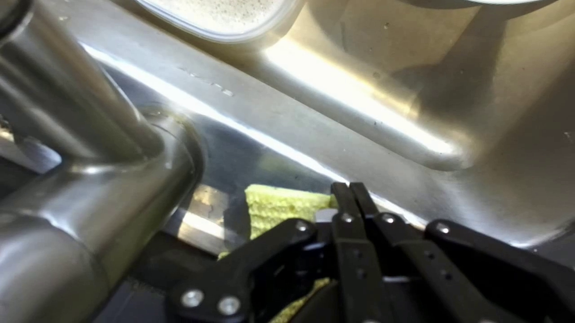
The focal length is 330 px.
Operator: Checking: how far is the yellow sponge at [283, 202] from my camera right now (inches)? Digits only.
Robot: 6.7
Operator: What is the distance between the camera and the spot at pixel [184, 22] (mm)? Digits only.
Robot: 244
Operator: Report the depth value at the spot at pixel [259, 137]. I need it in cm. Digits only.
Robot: 19.6
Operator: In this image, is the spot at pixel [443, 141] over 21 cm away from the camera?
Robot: Yep
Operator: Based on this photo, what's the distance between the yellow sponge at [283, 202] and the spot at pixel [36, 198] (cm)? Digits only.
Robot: 10.1
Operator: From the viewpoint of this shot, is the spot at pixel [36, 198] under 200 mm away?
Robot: Yep
